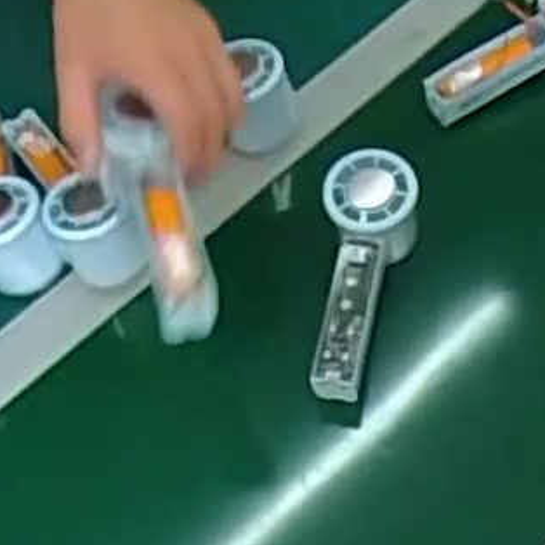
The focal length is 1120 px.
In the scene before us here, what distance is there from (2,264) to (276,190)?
0.609 feet

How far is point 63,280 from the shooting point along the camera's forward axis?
73.7 centimetres

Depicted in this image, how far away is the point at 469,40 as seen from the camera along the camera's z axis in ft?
2.63

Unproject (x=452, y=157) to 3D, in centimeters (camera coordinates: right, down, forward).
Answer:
(12.6, -8.1, 77.7)

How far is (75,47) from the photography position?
0.61 m

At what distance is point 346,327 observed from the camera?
0.67 m

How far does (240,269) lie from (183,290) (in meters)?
0.25

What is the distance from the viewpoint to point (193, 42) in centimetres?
63.3

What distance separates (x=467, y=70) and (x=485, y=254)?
14.0cm

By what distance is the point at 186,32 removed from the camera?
2.067 ft

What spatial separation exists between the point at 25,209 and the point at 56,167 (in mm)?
48

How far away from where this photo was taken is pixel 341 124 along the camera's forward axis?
0.79 m

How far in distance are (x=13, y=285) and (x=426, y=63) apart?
32.8 cm

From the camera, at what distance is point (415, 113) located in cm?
78.7

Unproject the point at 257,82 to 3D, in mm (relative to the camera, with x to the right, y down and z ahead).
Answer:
(-9, -124, 733)

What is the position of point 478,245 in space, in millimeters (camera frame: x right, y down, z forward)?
(152, -20, 817)

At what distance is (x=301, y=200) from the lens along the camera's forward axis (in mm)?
778
